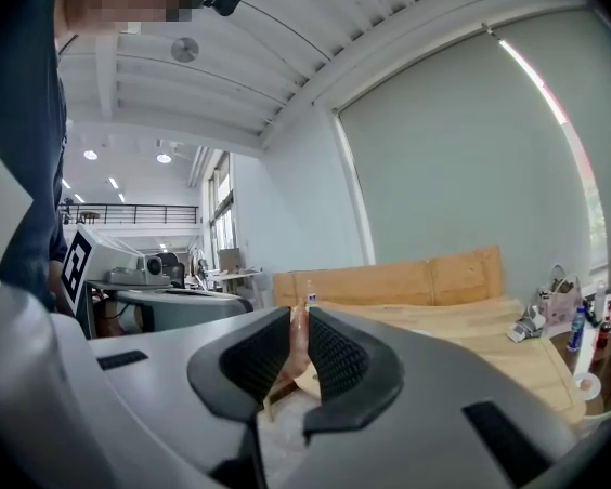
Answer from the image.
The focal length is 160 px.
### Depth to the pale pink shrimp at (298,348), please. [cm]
10.5cm

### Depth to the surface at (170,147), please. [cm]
471.8cm

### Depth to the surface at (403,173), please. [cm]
113.4cm

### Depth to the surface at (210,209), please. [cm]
677.4cm

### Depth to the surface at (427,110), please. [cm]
89.9cm

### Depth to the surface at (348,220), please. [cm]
131.3cm

